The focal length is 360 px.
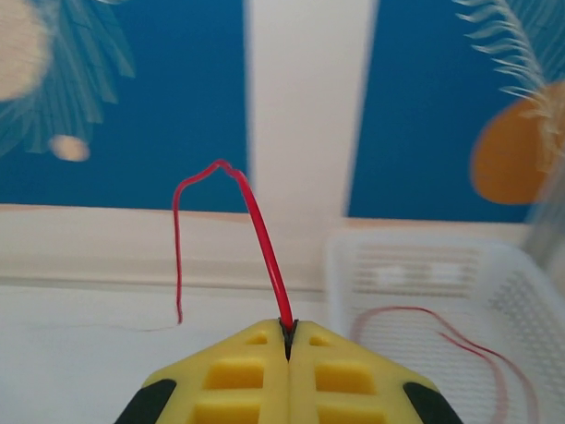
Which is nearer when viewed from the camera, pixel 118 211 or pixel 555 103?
pixel 555 103

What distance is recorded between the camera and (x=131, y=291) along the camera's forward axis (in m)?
0.54

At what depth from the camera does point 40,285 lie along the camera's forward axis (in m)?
0.55

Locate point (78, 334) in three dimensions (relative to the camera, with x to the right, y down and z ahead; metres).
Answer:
(-0.269, 0.162, 0.475)

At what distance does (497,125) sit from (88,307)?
583 millimetres

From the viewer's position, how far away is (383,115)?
410 mm

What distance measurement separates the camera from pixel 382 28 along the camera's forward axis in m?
0.36

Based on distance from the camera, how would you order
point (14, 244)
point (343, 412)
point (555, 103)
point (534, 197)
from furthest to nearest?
point (14, 244)
point (534, 197)
point (555, 103)
point (343, 412)

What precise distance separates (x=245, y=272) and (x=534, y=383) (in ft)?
1.27

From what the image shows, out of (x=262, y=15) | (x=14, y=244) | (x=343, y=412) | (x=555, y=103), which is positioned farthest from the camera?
(x=14, y=244)

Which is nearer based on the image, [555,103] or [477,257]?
[555,103]

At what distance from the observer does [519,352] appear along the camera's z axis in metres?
0.44

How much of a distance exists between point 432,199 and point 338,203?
0.402 ft

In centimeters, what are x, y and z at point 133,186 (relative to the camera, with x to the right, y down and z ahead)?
(-19.6, -3.4, 47.5)

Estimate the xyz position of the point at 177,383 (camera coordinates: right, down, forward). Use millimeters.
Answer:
(-19, 30, 64)

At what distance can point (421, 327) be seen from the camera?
489 millimetres

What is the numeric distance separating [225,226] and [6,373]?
31.2cm

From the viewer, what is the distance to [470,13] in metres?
0.35

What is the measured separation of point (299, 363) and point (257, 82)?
1.206 ft

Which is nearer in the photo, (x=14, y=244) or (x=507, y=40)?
(x=507, y=40)

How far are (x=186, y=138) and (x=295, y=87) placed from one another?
14.4cm

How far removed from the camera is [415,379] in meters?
0.07

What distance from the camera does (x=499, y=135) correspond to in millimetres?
420
